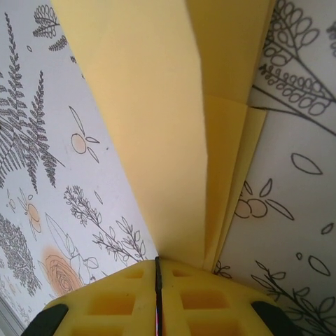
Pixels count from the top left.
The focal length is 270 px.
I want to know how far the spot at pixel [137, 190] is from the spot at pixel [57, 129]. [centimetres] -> roughly 4.6 cm
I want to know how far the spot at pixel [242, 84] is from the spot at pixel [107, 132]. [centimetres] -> roughly 4.8 cm
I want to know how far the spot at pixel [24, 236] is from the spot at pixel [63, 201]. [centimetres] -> roughly 6.5 cm
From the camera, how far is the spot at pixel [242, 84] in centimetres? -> roughly 5.7 cm
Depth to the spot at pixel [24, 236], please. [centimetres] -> roughly 16.3 cm
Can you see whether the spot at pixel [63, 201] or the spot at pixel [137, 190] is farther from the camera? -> the spot at pixel [63, 201]
